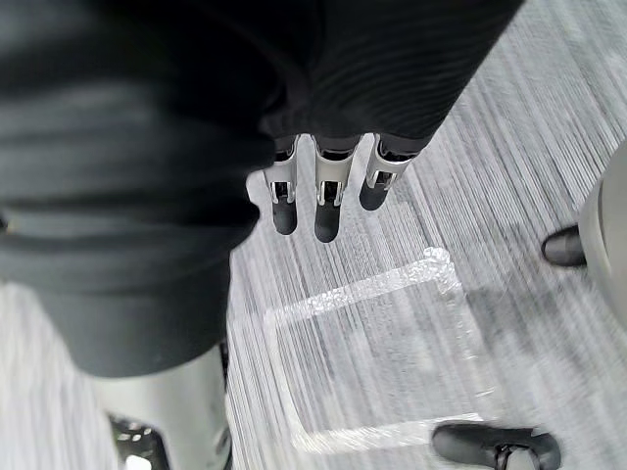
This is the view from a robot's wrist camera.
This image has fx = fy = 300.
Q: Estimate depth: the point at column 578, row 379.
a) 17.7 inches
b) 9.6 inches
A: a
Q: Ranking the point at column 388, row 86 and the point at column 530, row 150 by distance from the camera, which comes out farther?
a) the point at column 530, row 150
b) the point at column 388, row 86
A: a
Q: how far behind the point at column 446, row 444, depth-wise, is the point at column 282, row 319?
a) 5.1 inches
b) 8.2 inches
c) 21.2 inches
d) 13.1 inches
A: b
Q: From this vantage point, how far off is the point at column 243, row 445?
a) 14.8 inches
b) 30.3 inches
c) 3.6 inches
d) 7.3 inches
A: b
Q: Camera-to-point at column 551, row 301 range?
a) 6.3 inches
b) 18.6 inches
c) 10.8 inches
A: b
